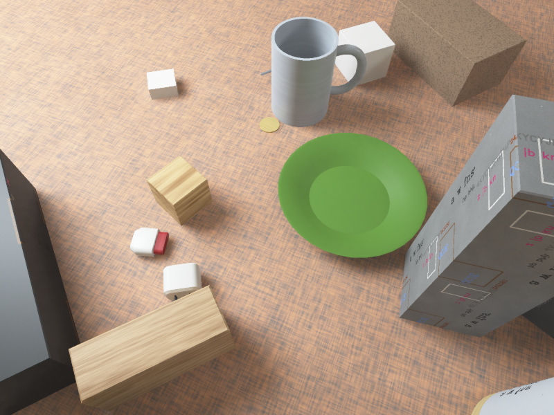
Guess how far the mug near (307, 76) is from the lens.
~41.3 cm
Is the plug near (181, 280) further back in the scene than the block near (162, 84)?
No
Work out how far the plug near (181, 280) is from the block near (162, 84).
~25.3 cm
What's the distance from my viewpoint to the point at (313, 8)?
~59.3 cm
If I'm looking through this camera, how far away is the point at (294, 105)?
~44.9 cm
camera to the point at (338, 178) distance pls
~43.6 cm
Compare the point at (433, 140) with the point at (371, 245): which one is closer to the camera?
The point at (371, 245)
